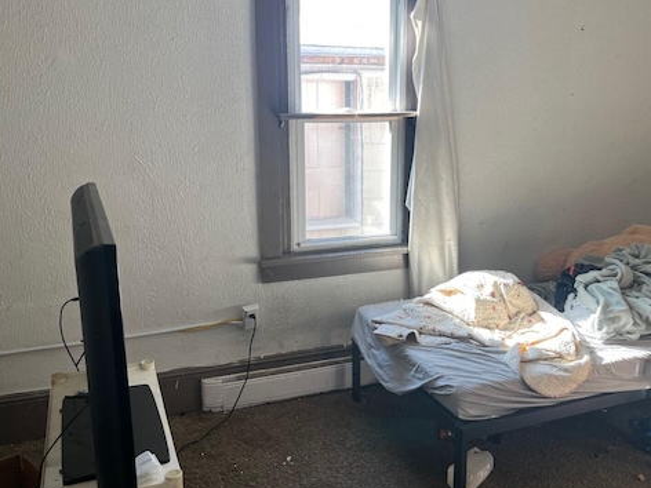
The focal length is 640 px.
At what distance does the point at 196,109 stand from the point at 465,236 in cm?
136

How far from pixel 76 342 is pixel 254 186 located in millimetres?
924

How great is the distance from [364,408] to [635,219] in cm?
179

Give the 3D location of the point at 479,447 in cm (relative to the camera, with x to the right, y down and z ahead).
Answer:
(59, 77, 242)

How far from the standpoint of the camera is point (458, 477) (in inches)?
81.6

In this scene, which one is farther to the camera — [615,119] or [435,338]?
[615,119]

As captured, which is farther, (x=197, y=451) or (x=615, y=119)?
(x=615, y=119)

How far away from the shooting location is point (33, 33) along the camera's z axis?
2316 millimetres

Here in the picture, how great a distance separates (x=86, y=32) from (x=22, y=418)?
1.48 meters

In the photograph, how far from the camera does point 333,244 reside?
2.87m

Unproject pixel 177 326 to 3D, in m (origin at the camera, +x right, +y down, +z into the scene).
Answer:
(-0.61, 0.34, 2.71)

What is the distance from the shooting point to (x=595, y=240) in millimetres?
3244

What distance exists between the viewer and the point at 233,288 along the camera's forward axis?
9.00 ft

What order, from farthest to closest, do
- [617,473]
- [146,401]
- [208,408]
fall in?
1. [208,408]
2. [617,473]
3. [146,401]

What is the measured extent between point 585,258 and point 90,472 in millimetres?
2228

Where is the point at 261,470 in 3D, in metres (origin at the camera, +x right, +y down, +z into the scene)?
(-0.23, 0.82, 2.36)

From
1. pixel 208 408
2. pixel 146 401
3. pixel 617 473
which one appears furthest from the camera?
pixel 208 408

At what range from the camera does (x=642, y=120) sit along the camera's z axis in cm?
323

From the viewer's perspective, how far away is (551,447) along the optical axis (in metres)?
2.45

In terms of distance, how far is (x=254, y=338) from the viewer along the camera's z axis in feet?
9.25

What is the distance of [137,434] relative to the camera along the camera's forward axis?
5.07 feet

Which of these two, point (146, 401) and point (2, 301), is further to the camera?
point (2, 301)

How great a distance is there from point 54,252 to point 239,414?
978 mm
